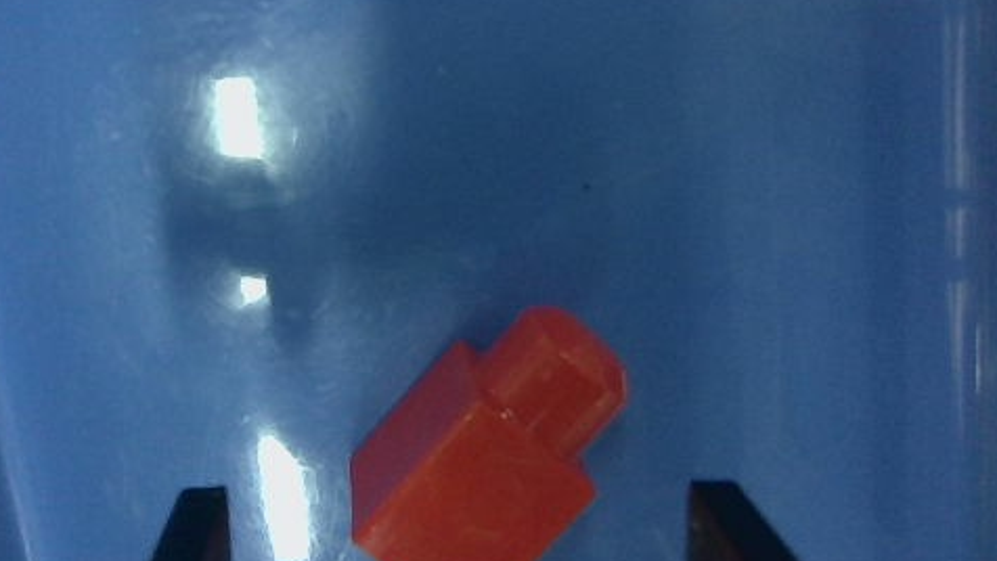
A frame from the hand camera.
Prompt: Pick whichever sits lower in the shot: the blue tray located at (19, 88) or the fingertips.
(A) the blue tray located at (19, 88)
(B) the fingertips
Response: B

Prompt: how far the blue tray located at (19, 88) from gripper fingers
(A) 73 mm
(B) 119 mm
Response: B

